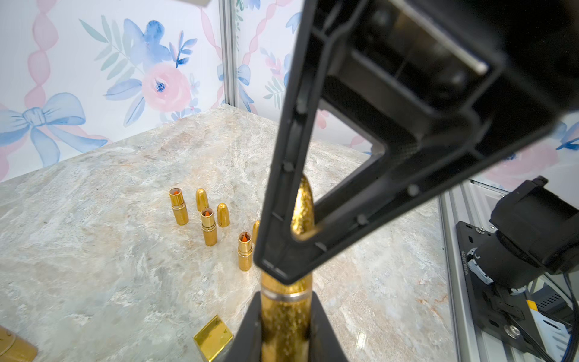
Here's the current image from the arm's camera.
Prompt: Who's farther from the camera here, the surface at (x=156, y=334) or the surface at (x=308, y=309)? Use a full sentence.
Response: In this photo, of the surface at (x=156, y=334) and the surface at (x=308, y=309), the more distant one is the surface at (x=156, y=334).

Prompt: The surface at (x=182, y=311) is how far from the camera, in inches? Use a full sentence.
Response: From the viewpoint of this photo, the surface at (x=182, y=311) is 9.4 inches away.

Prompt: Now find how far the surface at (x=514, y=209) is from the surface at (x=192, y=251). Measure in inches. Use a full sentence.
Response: The vector from the surface at (x=192, y=251) to the surface at (x=514, y=209) has a length of 17.0 inches.

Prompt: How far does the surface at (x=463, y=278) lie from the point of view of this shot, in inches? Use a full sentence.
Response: Measured from the camera, the surface at (x=463, y=278) is 12.2 inches away.

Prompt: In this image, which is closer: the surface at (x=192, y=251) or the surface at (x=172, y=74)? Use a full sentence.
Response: Depth-wise, of the surface at (x=192, y=251) and the surface at (x=172, y=74), the nearer is the surface at (x=192, y=251).

